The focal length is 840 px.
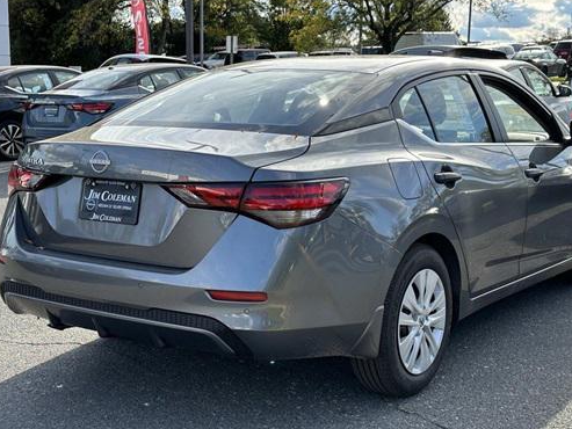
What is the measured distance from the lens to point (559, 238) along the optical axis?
528 cm

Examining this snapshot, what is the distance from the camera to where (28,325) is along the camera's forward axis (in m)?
5.08

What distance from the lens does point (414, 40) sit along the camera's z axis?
97.9ft

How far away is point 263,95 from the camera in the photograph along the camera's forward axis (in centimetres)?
425

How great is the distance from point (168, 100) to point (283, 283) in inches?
61.7

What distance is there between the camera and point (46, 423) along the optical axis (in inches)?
146

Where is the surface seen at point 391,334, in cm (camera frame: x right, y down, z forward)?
(47, 54, 378)

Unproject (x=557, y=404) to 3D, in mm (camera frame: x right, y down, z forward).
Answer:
(1286, 899, 3959)

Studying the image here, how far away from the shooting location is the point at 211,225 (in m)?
3.38

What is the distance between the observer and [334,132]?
149 inches

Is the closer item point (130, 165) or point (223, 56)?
point (130, 165)

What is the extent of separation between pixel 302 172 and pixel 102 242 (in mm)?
919

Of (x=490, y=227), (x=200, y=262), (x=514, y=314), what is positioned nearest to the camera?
(x=200, y=262)

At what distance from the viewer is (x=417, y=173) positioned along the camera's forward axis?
3.95 metres

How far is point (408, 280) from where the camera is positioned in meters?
3.85

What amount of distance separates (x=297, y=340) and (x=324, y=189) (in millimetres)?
630

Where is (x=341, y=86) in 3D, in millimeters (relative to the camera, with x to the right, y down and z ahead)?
(274, -631, 4155)

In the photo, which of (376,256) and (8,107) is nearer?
(376,256)

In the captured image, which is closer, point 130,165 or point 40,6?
point 130,165

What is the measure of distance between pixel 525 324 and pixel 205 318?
259cm

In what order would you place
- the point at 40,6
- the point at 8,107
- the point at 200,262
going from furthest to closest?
the point at 40,6 > the point at 8,107 > the point at 200,262

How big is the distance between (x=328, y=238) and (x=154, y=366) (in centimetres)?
147

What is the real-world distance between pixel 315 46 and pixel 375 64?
33.5 meters
